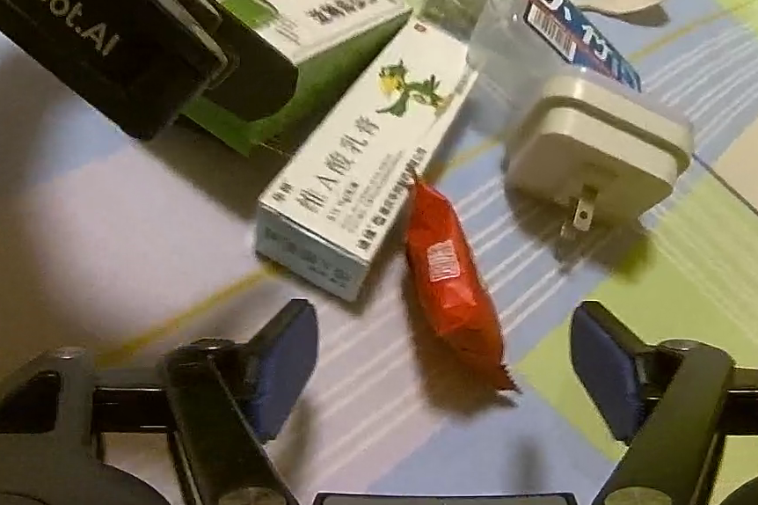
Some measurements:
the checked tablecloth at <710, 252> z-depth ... 0.288 metres
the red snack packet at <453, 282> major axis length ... 0.066 metres
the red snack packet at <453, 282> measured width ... 0.020 metres
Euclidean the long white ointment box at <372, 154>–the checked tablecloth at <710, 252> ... 0.167 metres
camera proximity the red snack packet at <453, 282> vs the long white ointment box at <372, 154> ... The red snack packet
